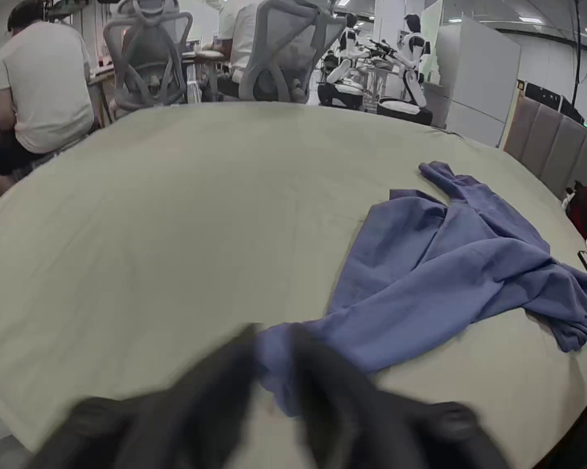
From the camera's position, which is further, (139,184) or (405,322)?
(139,184)

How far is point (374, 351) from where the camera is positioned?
5.75 inches

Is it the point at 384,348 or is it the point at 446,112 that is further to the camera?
the point at 446,112

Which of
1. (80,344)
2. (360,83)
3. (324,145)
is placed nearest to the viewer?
(80,344)

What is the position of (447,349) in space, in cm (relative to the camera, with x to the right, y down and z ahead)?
(14.3, 10.5, 17.0)

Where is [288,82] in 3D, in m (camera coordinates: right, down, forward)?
(-0.010, -0.749, 0.994)

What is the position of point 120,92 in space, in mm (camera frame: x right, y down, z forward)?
(-967, -814, 910)

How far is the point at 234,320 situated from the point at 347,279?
113 mm

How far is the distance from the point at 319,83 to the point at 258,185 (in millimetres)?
3638

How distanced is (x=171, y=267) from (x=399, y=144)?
643 millimetres

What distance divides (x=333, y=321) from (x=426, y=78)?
12.069 ft

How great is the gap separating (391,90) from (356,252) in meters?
3.844

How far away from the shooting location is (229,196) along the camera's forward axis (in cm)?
33.2

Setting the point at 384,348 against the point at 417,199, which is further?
the point at 417,199

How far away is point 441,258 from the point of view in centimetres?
19.6

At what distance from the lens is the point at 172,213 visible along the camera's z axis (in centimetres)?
29.3

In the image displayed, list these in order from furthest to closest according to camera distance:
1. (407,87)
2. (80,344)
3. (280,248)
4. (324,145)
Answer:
(407,87)
(324,145)
(280,248)
(80,344)

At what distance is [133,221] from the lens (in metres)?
0.273

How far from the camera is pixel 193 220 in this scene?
0.934 ft

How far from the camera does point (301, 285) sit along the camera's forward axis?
224 millimetres

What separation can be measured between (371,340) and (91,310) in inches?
10.11

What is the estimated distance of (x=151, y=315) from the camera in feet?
0.589

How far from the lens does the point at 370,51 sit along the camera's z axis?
2.338 meters
